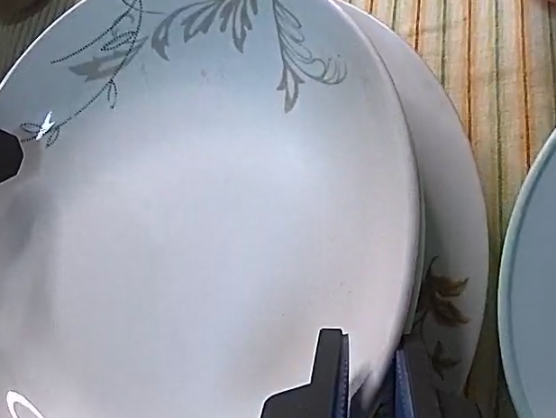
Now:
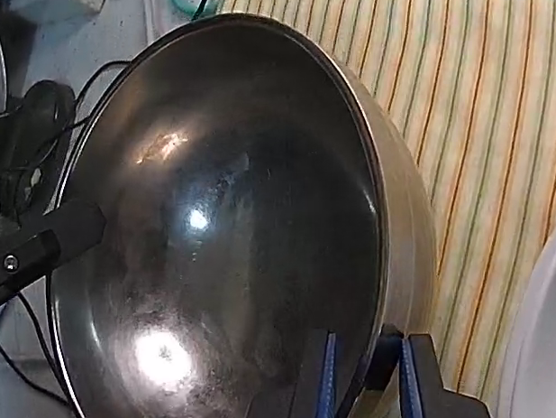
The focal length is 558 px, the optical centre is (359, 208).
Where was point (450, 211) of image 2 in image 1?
hidden
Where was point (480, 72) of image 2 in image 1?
hidden
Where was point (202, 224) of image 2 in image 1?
out of view
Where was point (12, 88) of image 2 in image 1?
out of view
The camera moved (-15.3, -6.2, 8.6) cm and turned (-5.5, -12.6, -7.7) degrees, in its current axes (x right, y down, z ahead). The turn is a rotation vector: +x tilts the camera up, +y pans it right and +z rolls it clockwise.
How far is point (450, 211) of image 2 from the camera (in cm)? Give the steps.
In image 1: hidden, so can't triangulate
Depth ~ 20.1 cm
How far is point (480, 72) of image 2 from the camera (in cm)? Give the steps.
In image 1: hidden, so can't triangulate
Depth ~ 20.6 cm
